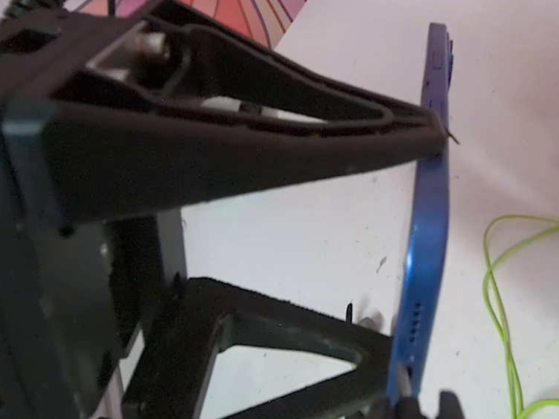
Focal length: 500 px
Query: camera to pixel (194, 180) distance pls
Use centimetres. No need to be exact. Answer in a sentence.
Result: It's 10 centimeters away.
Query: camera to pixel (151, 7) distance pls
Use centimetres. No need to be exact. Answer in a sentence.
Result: It's 13 centimeters away.
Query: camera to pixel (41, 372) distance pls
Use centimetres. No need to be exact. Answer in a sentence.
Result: It's 12 centimeters away.
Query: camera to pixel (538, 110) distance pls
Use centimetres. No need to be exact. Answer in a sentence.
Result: It's 26 centimeters away.
